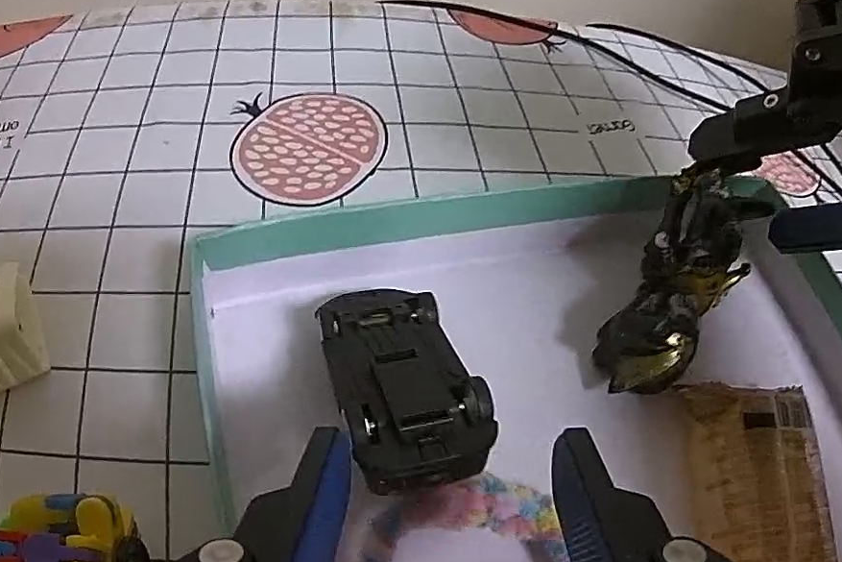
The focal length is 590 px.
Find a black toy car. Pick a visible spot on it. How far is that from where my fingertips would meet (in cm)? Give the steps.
Where the fingertips would meet: at (445, 447), depth ~ 13.1 cm
Black toy car: at (420, 420), depth ~ 13.9 cm
Ahead = object depth - fingertip depth = 13.9 - 13.1 = 0.8 cm
Right of the fingertips ~ -0.6 cm
Down from the fingertips ~ -0.5 cm
Total distance = sqrt(ahead**2 + right**2 + down**2) = sqrt(0.8**2 + (-0.6)**2 + (-0.5)**2) = 1.1 cm
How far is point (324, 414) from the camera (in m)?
0.165
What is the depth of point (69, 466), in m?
0.141
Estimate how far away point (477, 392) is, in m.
0.148
